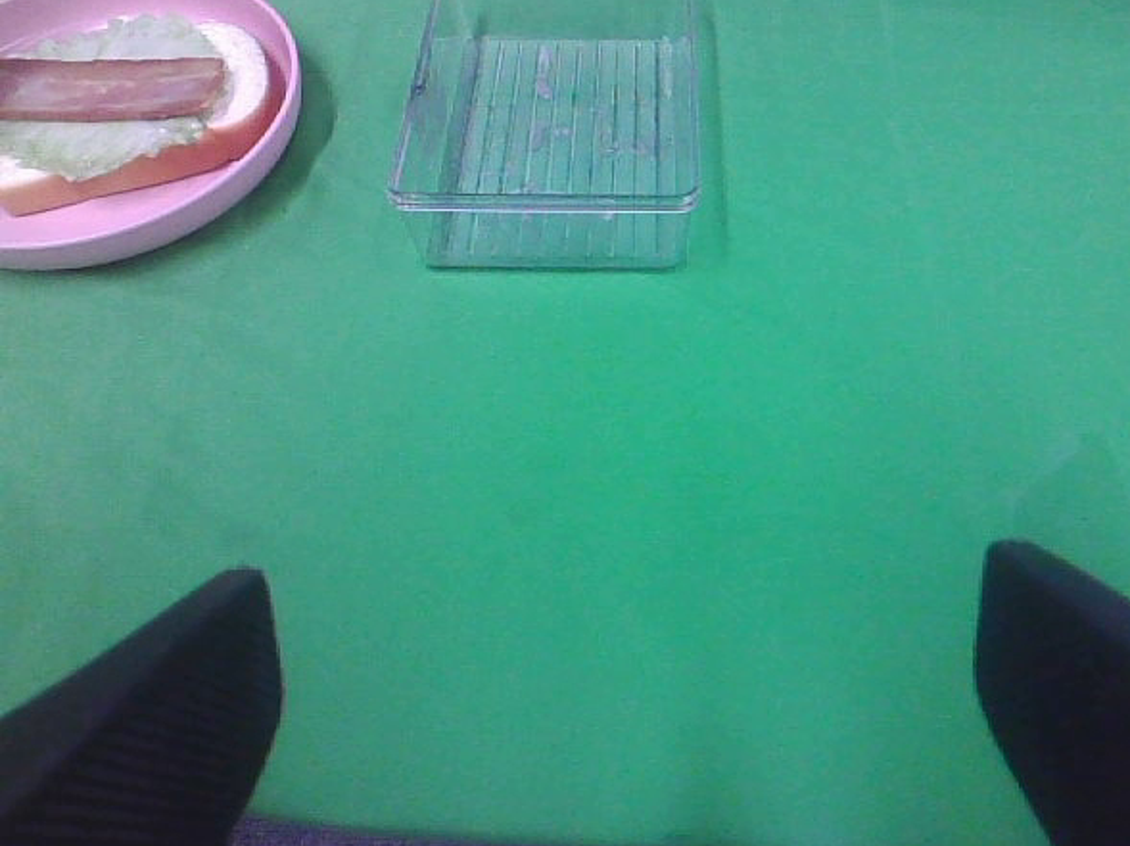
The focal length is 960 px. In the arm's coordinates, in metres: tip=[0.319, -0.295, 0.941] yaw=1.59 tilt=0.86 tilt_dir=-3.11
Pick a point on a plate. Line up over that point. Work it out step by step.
Plate: at (108, 229)
Where the gripper would land: (610, 793)
Error right in the picture ≈ -0.218 m
Error up in the picture ≈ 0.230 m
Picture right, in the arm's axes = (cos(yaw), sin(yaw)) = (cos(1.59), sin(1.59)) = (-0.019, 1.000)
Picture up, in the arm's axes = (-sin(yaw), cos(yaw)) = (-1.000, -0.019)
Move = error right · picture right + error up · picture up = -0.218 · (-0.019, 1.000) + 0.230 · (-1.000, -0.019) = (-0.226, -0.222) m
Goal = tip + move = (0.319, -0.295) + (-0.226, -0.222) = (0.093, -0.517) m
Distance to move = √((-0.226)² + (-0.222)²) = 0.317 m
Lined up before moving (within 0.02 m)? 0.317 ≥ 0.02, so no
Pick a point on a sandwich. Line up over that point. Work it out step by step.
Sandwich: at (146, 100)
Where the gripper would land: (610, 793)
Error right in the picture ≈ -0.222 m
Error up in the picture ≈ 0.312 m
Picture right, in the arm's axes = (cos(yaw), sin(yaw)) = (cos(1.59), sin(1.59)) = (-0.019, 1.000)
Picture up, in the arm's axes = (-sin(yaw), cos(yaw)) = (-1.000, -0.019)
Move = error right · picture right + error up · picture up = -0.222 · (-0.019, 1.000) + 0.312 · (-1.000, -0.019) = (-0.308, -0.228) m
Goal = tip + move = (0.319, -0.295) + (-0.308, -0.228) = (0.011, -0.523) m
Distance to move = √((-0.308)² + (-0.228)²) = 0.383 m
Lined up before moving (within 0.02 m)? 0.383 ≥ 0.02, so no
